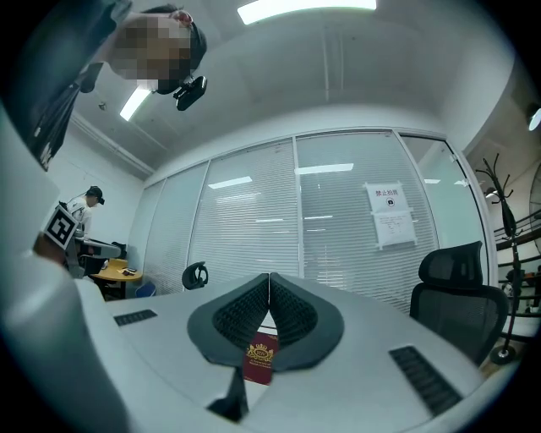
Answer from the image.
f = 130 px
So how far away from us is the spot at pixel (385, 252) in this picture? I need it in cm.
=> 64.3 cm.
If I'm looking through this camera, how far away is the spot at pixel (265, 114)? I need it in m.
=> 1.518 m.
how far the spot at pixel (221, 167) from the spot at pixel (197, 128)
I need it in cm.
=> 166.5 cm.
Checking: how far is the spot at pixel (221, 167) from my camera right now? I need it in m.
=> 1.388 m.
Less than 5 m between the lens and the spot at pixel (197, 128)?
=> Yes.
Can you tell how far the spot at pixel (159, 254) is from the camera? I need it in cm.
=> 127.2 cm.
